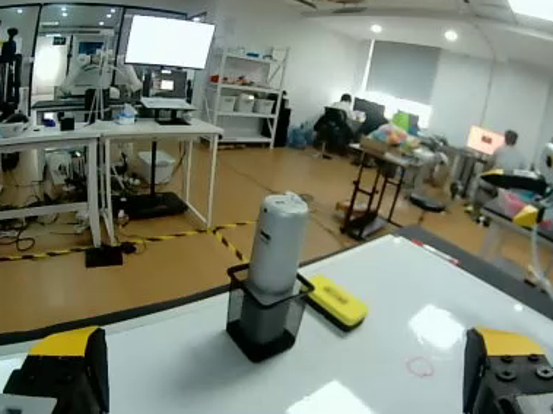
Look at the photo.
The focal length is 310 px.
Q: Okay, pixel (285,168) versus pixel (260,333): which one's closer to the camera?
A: pixel (260,333)
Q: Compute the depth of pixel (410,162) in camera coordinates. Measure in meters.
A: roughly 2.06 m
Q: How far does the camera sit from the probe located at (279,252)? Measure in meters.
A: roughly 0.30 m
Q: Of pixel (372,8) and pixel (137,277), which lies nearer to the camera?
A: pixel (137,277)
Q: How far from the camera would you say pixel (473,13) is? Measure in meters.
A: roughly 2.71 m
